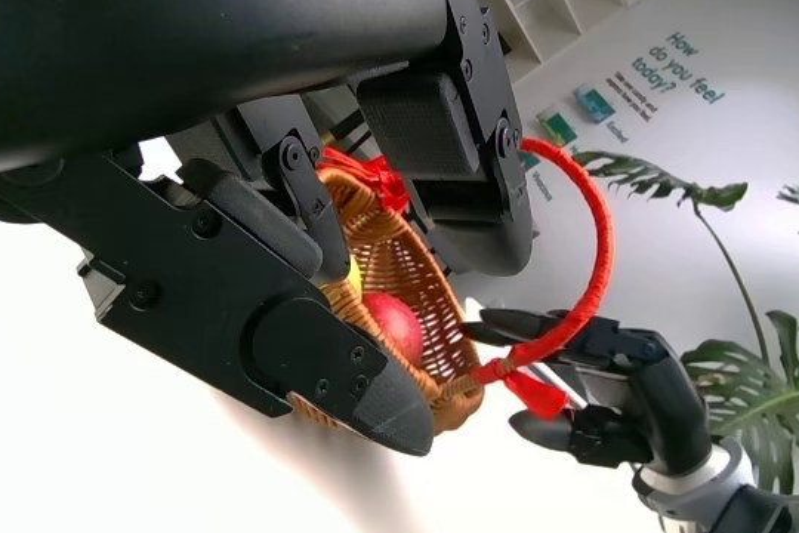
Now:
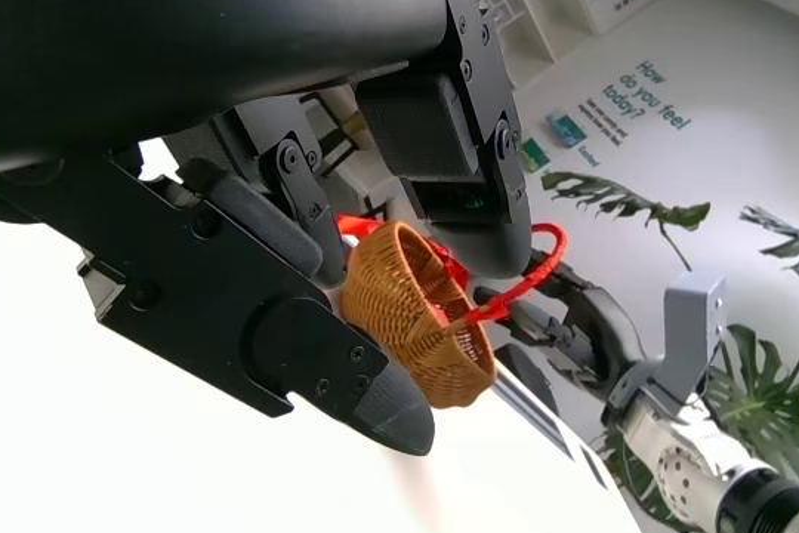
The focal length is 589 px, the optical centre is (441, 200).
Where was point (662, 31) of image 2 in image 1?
[694, 1]
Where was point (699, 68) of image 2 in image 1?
[733, 40]
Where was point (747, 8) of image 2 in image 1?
out of view
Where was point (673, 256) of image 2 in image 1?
[708, 238]
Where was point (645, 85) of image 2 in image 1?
[676, 57]
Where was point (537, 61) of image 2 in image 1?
[564, 33]
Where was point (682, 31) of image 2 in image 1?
[716, 1]
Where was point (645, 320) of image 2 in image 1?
[676, 300]
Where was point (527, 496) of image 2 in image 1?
[571, 505]
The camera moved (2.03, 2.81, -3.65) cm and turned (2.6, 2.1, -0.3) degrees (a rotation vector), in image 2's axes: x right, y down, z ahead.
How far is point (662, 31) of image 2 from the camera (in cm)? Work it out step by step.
Match in image 1: (694, 1)
Lens distortion: small
Corrected for the turn = (694, 1) rotated by (-2.6, -2.1, 0.3) degrees = (666, 34)
Shift in x = 666 - 662 = 4 px, too small to triangulate
Estimated depth: about 386.5 cm
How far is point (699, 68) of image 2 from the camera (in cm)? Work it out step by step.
Match in image 1: (733, 40)
Lens distortion: small
Corrected for the turn = (733, 40) rotated by (-2.6, -2.1, 0.3) degrees = (704, 72)
Shift in x = 704 - 699 = 5 px, too small to triangulate
Estimated depth: about 354.1 cm
